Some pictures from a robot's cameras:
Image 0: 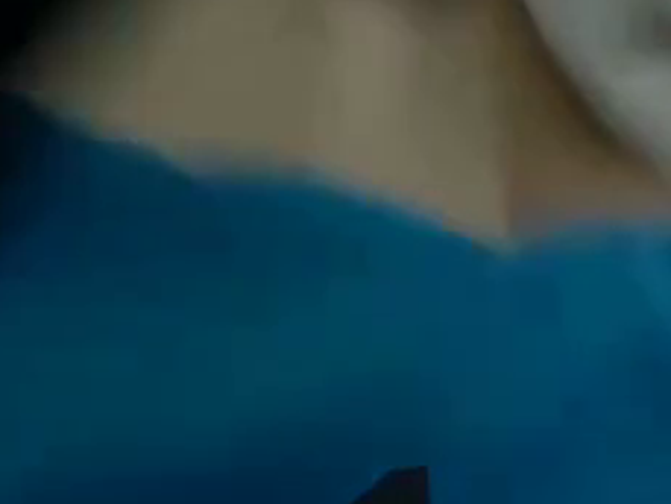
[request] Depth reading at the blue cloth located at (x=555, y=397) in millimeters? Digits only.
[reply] 174
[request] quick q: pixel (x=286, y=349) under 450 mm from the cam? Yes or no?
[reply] yes
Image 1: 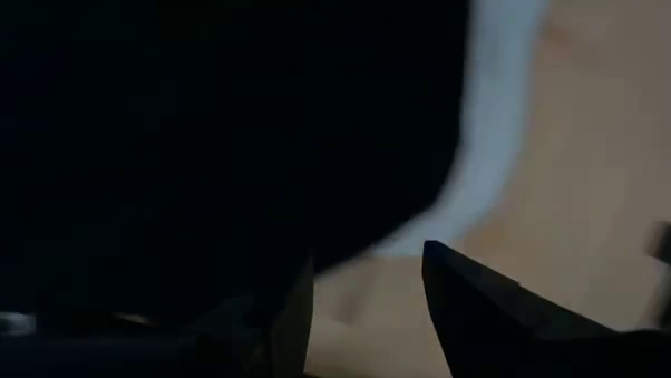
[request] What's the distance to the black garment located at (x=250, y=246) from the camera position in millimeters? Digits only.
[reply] 231
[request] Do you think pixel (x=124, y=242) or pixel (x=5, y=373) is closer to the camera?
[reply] pixel (x=5, y=373)
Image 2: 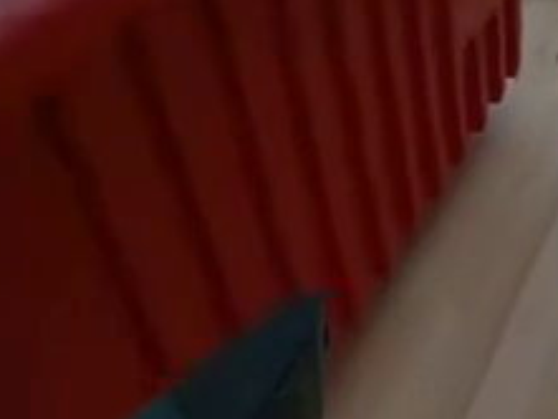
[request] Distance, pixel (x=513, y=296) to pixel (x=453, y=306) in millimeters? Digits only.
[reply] 30
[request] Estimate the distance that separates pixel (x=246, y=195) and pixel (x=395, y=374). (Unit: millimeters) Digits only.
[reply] 155
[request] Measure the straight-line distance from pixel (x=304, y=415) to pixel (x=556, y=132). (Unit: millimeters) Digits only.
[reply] 449
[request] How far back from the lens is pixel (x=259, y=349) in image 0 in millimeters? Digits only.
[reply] 182
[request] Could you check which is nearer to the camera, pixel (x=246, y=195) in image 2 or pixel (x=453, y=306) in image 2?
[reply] pixel (x=246, y=195) in image 2
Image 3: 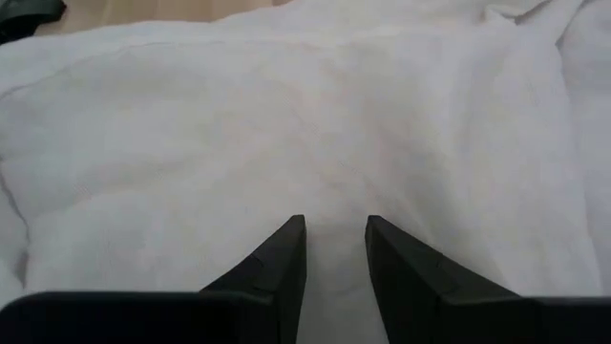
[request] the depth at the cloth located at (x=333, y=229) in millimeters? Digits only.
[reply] 121
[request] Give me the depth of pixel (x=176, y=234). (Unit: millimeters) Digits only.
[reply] 127
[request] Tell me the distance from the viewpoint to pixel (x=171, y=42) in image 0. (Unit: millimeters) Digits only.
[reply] 252
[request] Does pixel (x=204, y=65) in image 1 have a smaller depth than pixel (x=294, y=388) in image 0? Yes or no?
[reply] no
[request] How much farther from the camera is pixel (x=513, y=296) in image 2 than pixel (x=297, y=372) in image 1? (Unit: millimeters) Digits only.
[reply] 306
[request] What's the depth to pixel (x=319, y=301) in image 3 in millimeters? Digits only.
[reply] 112
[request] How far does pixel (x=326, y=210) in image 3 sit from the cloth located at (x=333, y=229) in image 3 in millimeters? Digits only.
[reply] 8
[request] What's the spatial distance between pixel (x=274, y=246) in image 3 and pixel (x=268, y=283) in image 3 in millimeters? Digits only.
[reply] 18
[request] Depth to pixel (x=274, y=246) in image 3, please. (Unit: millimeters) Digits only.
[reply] 79
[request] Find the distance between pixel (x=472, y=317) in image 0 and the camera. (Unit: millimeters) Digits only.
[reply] 187
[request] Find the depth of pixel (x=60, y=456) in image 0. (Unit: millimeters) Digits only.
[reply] 169
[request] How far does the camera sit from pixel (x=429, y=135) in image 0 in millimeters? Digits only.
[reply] 227
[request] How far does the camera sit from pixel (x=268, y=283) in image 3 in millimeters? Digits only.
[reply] 61
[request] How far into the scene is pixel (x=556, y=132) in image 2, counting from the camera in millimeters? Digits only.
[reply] 495
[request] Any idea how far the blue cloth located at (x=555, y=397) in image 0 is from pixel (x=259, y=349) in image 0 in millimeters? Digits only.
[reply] 56
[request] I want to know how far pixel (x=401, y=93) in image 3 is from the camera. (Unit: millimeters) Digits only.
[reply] 133
